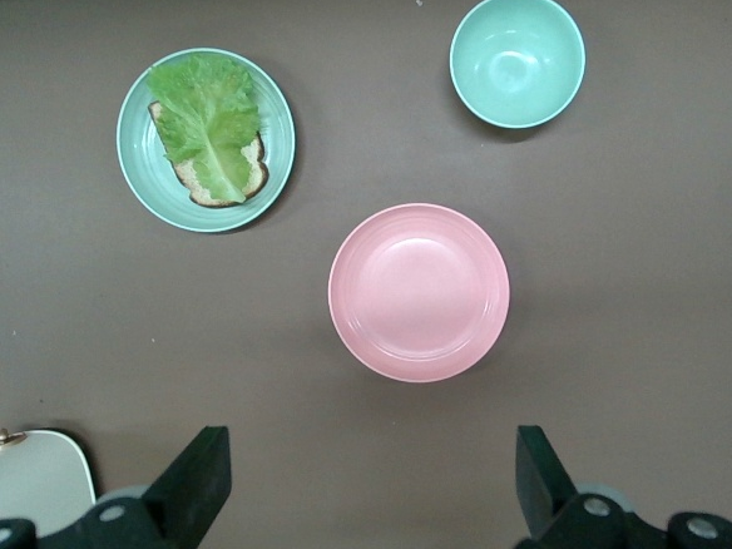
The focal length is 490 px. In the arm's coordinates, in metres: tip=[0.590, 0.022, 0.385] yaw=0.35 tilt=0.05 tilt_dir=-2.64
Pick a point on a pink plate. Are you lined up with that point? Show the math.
Pink plate: pixel (419, 285)
Where the gripper would land: (413, 275)
Error right in the picture ≈ 0.007 m
Error up in the picture ≈ -0.011 m
Picture right, in the arm's axes = (cos(yaw), sin(yaw)) = (cos(0.35), sin(0.35)) = (0.939, 0.343)
Picture up, in the arm's axes = (-sin(yaw), cos(yaw)) = (-0.343, 0.939)
Move = error right × picture right + error up × picture up = 0.007 × (0.939, 0.343) + (-0.011) × (-0.343, 0.939) = (0.010, -0.008) m
Goal = tip + move = (0.590, 0.022) + (0.010, -0.008) = (0.600, 0.014) m
Length of the move = √(0.010² + (-0.008)²) = 0.013 m
Lined up (within 0.02 m)? 0.013 < 0.02, so yes
